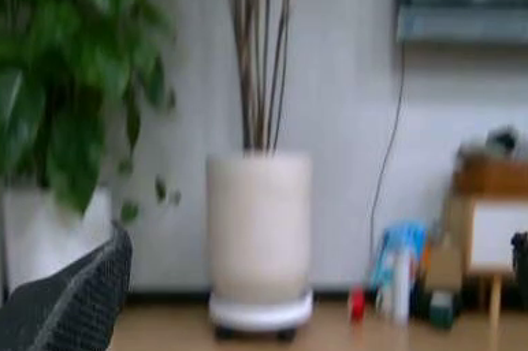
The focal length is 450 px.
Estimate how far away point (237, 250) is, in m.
1.56
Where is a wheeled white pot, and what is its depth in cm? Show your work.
Position in the image: (257, 191)
Endpoints: (209, 245), (309, 245)
Apparent size = 309 - 209 = 100 px
True size ≈ 36.5 cm
Depth = focal length * true size / apparent size = 450 * 36.5 / 100 = 164.2 cm
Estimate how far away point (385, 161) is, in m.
2.07
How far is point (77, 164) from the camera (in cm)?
146.1
